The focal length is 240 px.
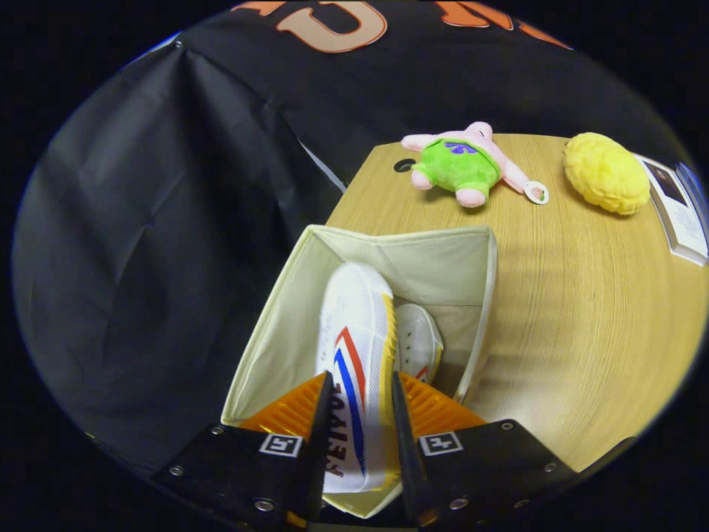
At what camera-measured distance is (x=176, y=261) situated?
0.622 meters

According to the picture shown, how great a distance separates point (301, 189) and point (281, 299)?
84.5 cm

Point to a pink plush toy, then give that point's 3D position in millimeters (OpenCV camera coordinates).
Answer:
(463,162), at (169, -189, 323)

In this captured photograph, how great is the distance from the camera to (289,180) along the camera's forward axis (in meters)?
0.912

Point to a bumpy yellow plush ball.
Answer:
[605,172]

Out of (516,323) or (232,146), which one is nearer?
(516,323)

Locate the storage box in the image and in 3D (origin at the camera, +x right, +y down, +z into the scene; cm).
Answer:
(275, 332), at (-8.1, 7.7, 22.8)

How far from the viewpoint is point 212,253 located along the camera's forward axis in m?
0.722

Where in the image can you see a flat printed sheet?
(677, 210)

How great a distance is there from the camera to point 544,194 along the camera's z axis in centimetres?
30.2

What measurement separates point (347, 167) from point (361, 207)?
611 mm

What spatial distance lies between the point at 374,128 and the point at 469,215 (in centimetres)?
65.8

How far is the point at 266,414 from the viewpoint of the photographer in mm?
85

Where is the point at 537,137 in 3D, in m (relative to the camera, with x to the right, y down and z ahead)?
(0.448, -0.377, 0.387)

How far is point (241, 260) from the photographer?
81.0 centimetres

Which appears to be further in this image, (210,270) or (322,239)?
(210,270)

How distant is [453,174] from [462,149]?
52mm

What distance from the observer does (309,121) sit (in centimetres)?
83.8

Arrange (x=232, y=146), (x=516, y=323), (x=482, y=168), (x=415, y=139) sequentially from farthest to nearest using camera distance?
(x=232, y=146), (x=415, y=139), (x=482, y=168), (x=516, y=323)

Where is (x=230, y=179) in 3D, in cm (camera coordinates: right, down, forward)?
(-44.8, -35.8, 74.1)

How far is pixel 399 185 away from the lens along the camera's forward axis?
51.9 centimetres

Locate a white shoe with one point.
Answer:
(356, 347)
